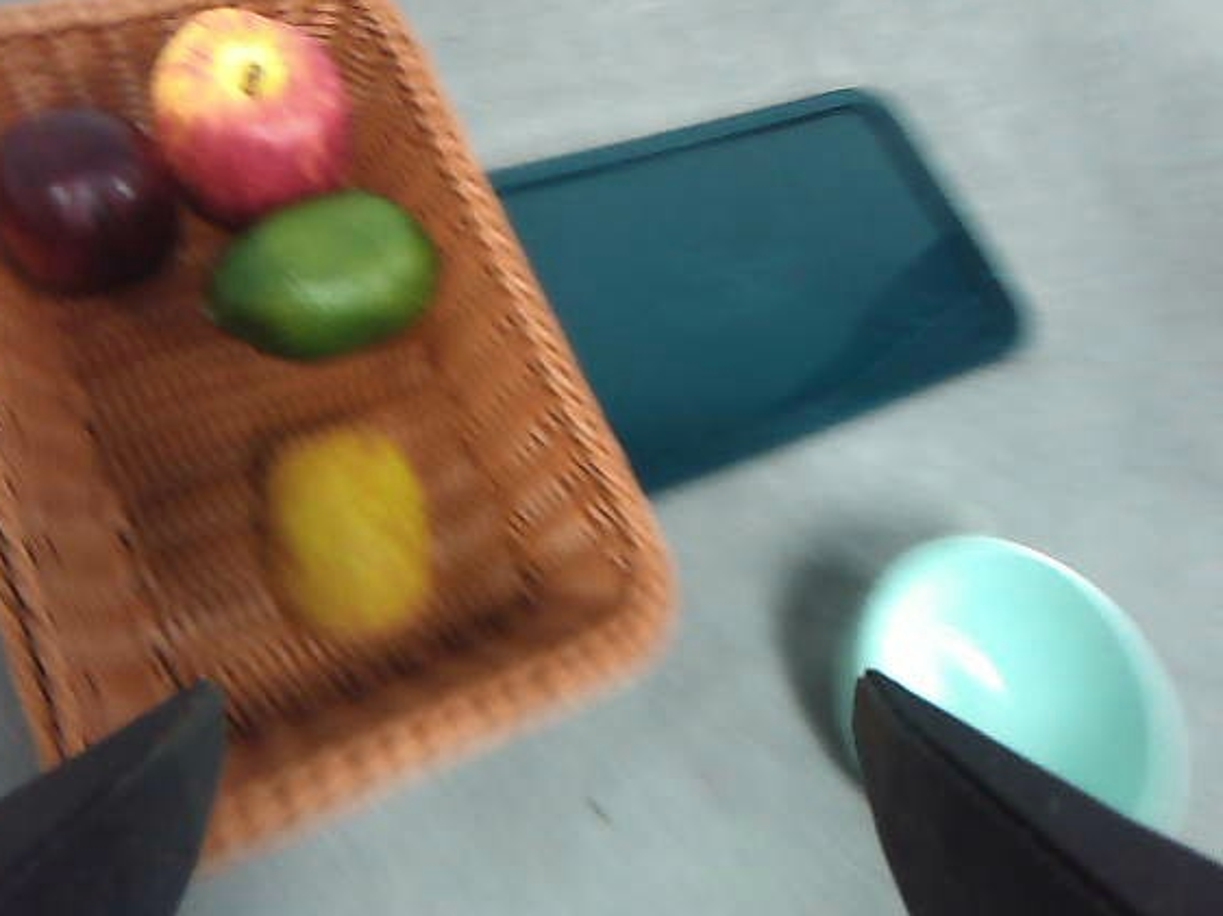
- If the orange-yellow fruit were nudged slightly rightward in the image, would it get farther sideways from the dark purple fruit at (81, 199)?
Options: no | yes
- yes
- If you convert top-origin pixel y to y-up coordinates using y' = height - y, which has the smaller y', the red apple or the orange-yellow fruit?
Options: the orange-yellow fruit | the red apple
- the orange-yellow fruit
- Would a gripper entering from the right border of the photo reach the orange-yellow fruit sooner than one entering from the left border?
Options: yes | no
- no
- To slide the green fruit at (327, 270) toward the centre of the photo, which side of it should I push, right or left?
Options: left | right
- left
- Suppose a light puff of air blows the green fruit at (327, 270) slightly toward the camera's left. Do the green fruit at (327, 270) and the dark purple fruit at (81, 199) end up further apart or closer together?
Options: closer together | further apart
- closer together
